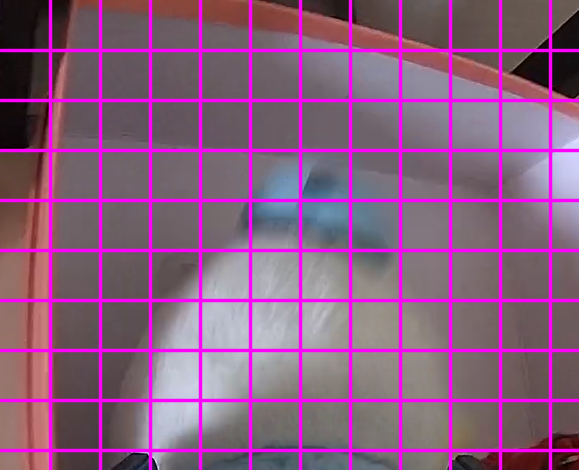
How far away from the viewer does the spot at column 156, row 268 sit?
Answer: 28.1 cm
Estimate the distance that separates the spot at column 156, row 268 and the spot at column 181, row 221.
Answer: 2.7 cm
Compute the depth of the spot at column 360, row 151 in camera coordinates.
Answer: 33.5 cm
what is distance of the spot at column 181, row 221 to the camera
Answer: 29.4 cm
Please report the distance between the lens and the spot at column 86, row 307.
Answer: 26.2 cm
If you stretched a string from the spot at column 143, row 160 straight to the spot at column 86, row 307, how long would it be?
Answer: 7.9 cm
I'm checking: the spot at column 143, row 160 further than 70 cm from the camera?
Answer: no
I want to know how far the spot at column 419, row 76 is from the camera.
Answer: 28.8 cm
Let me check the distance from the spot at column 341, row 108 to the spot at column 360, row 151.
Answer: 4.1 cm
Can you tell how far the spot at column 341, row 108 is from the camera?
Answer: 30.0 cm
